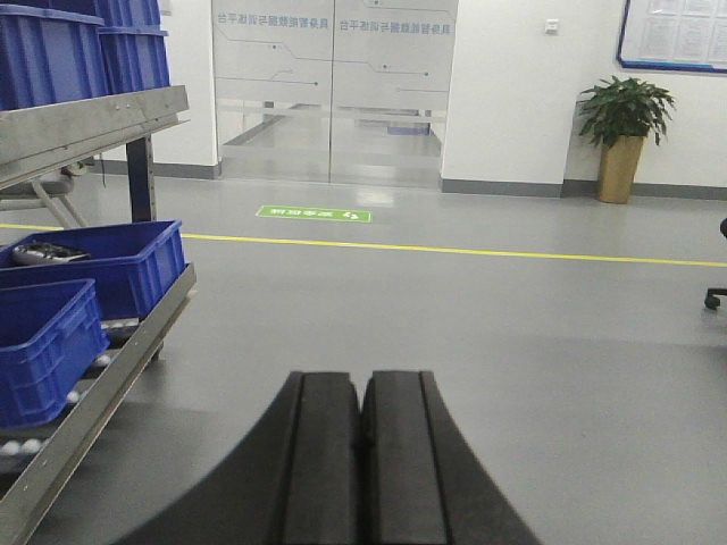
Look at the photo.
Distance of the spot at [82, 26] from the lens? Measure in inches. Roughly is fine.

40 inches.

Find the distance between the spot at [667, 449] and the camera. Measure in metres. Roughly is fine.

1.57 metres.

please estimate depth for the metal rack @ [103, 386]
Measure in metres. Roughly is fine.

1.14 metres.

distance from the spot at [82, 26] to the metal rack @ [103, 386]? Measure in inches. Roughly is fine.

27 inches.

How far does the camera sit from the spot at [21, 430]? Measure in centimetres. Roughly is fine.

101 centimetres.

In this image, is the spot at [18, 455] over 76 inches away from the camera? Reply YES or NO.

NO.

